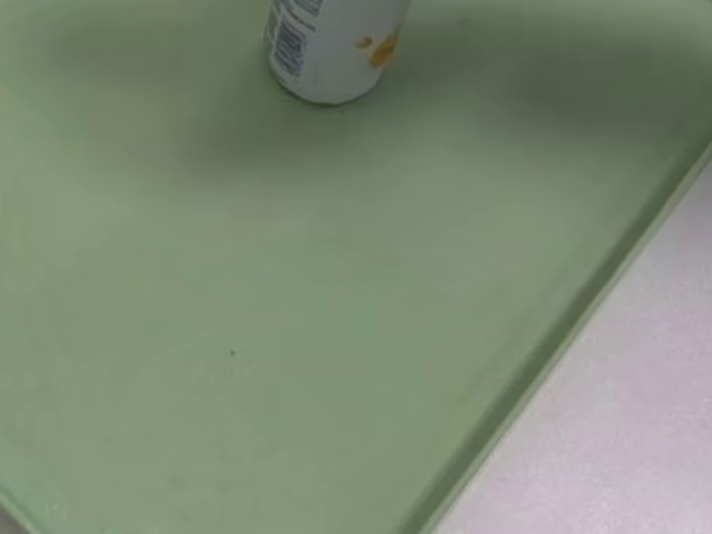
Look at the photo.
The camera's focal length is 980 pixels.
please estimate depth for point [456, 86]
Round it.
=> About 41 centimetres.
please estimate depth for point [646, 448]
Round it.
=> About 35 centimetres.
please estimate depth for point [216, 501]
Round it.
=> About 31 centimetres.
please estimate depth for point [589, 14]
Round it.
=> About 44 centimetres.
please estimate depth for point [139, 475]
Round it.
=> About 31 centimetres.
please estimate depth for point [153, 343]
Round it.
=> About 33 centimetres.
